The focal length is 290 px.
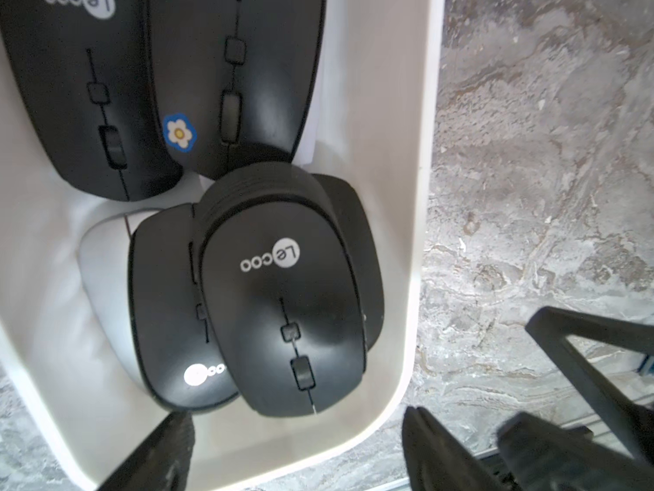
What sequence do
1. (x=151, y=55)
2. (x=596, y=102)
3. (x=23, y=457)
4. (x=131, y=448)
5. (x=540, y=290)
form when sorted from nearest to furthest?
(x=151, y=55) < (x=131, y=448) < (x=23, y=457) < (x=596, y=102) < (x=540, y=290)

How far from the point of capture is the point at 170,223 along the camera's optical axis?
11.5 cm

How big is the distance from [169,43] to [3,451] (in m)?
0.242

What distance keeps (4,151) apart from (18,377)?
0.238ft

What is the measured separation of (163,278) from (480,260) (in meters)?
0.225

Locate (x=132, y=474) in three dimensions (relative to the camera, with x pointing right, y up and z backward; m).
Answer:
(-0.044, -0.048, -0.060)

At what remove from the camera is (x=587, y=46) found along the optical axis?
20.8cm

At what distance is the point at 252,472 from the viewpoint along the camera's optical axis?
15.4 cm

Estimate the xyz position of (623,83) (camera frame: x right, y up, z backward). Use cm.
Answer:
(20.4, 10.5, -22.9)

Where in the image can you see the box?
(398, 212)

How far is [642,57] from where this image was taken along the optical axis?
0.227 metres

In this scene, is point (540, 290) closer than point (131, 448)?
No

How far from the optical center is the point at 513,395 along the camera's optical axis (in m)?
0.323

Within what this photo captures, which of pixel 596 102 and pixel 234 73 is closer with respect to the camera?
pixel 234 73

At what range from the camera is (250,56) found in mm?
92

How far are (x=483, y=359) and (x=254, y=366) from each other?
0.843 feet

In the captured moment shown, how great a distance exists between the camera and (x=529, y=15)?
0.187 meters

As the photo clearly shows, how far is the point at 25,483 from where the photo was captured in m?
0.167
